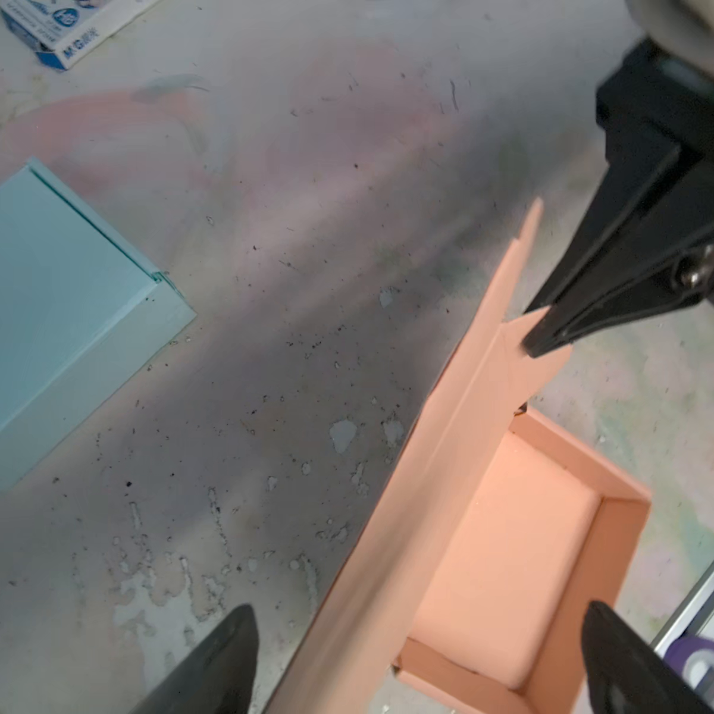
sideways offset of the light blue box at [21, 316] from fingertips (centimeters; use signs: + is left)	21.7
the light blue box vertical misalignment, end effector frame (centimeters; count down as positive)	-2.3
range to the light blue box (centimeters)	22.3
